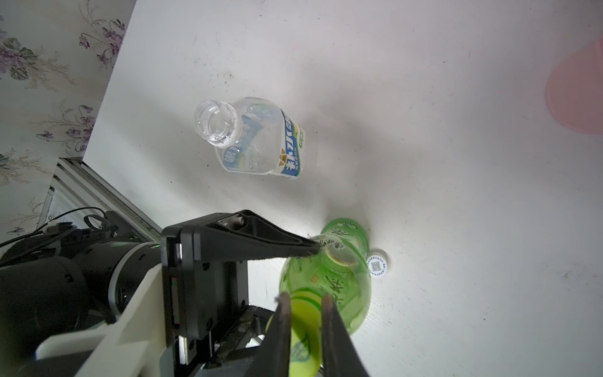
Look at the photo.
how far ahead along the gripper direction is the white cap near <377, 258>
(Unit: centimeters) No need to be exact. 16 cm.
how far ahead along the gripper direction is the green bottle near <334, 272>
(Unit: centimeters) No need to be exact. 4 cm.
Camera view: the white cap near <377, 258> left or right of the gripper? Right.
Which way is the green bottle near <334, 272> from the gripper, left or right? Right.
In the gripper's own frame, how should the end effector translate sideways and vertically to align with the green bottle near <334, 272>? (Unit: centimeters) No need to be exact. Right by 2 cm, down by 2 cm.
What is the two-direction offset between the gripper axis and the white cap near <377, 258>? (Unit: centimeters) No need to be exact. Right by 10 cm, down by 12 cm.
